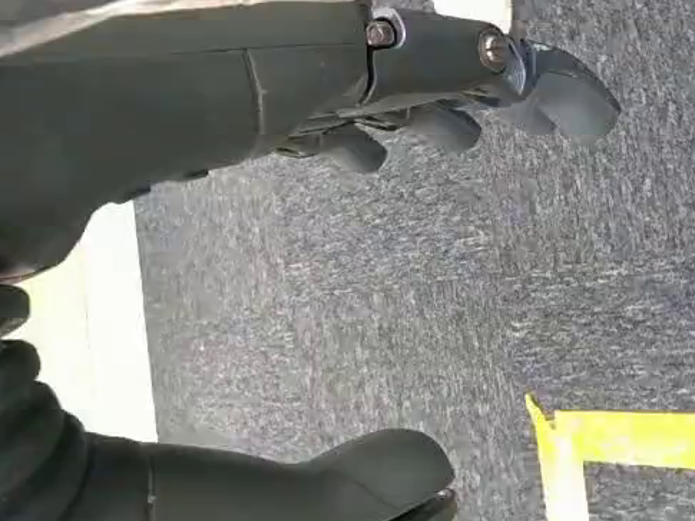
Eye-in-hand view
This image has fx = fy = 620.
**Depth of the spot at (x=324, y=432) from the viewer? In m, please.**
Around 1.135 m.

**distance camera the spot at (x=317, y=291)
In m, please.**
Around 1.123 m.

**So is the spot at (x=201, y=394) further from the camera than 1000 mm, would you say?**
Yes.

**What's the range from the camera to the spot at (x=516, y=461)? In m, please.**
Around 0.804 m.

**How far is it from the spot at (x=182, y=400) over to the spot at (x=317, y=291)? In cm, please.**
Around 62.4 cm.

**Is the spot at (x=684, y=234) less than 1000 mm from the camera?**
Yes.

